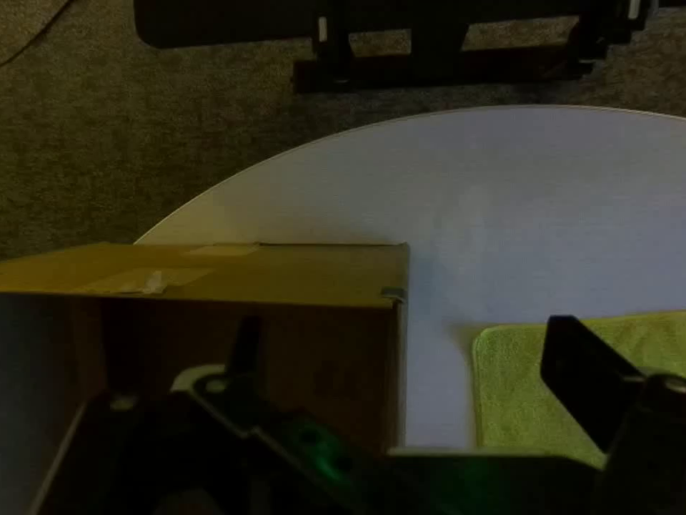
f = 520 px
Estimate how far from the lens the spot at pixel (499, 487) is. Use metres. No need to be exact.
0.09 meters
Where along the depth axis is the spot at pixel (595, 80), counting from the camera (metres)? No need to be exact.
1.18 meters
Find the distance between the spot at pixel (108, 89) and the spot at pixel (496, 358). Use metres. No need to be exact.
1.22 meters
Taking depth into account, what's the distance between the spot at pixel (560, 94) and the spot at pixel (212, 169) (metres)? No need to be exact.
0.84 meters
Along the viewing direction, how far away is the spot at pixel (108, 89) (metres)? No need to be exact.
1.34 meters
